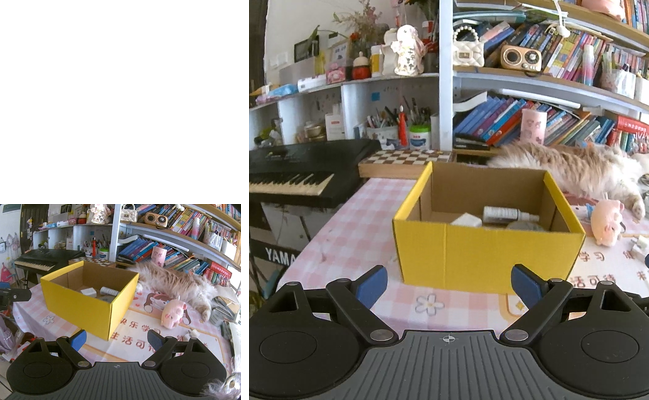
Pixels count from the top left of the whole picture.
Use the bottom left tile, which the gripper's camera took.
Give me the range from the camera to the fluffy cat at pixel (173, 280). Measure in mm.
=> 464 mm
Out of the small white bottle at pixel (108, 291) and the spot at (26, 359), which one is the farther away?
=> The small white bottle at pixel (108, 291)
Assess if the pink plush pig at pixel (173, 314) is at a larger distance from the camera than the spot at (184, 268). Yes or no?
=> No
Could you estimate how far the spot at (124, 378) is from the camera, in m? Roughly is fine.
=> 0.04 m
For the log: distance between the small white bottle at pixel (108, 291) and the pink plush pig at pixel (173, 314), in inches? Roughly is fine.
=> 9 in
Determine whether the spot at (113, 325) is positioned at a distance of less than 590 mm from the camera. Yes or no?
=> Yes
